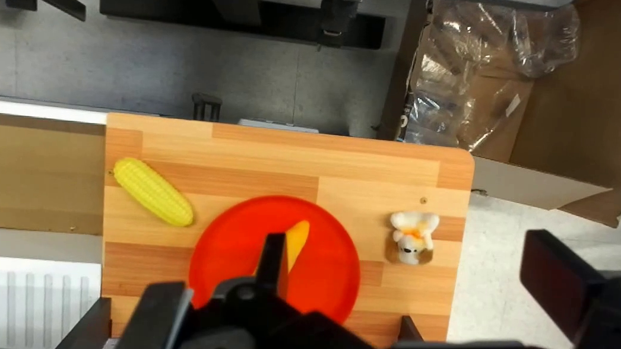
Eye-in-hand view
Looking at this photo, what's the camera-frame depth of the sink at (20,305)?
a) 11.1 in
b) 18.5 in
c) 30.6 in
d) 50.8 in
b) 18.5 in
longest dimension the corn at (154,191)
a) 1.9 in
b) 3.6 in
b) 3.6 in
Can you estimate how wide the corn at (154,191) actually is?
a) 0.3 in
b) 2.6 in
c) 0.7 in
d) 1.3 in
d) 1.3 in
